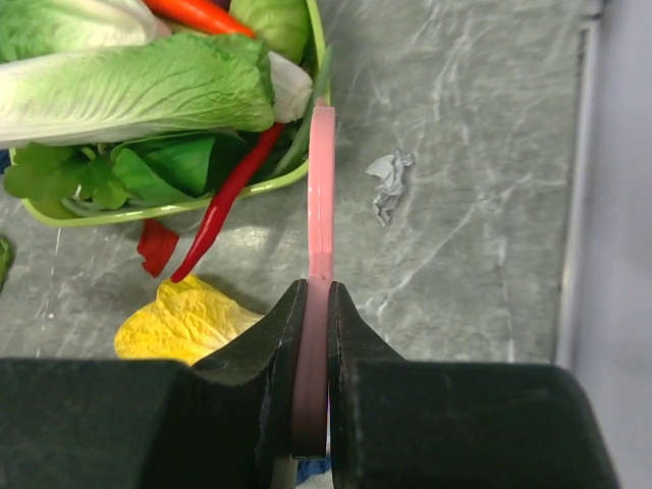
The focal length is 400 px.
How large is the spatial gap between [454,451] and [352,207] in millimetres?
433

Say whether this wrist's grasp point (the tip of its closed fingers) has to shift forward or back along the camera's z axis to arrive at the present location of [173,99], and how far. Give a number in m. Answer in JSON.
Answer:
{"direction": "forward", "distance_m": 0.178}

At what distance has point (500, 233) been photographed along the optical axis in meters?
0.433

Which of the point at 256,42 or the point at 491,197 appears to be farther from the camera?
the point at 491,197

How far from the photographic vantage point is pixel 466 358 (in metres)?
0.427

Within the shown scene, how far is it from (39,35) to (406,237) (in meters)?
0.405

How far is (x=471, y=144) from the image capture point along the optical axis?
0.445 meters

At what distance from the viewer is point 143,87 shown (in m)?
0.325

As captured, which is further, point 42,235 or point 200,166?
point 42,235

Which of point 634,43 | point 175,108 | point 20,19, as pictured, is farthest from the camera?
point 634,43

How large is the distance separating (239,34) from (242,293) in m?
0.272

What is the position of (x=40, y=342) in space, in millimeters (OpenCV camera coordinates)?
(-370, 127, 501)

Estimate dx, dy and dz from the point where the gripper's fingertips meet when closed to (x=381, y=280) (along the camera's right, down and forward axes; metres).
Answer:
(0.059, 0.024, 0.298)

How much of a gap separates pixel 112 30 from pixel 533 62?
1.417 feet

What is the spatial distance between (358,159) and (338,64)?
0.119 metres

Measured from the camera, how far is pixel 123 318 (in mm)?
487

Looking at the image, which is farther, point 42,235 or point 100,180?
point 42,235

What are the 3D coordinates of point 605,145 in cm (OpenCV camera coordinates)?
(29.7, -10.6, 43.3)

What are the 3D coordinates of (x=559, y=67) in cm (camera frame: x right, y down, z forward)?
(25.0, -19.3, 43.8)

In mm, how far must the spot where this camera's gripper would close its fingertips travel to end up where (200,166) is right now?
244

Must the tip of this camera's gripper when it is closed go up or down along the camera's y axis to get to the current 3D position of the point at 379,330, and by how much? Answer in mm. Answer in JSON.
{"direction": "down", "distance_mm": 79}

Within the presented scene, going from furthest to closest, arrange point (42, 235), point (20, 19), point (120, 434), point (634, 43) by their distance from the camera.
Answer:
point (42, 235) → point (634, 43) → point (20, 19) → point (120, 434)

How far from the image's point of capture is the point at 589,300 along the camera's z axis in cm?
43.0

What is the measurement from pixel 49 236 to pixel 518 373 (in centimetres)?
61.2

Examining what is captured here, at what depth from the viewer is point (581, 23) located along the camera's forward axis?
44.2 centimetres

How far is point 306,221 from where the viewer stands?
465mm

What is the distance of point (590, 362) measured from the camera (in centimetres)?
41.8
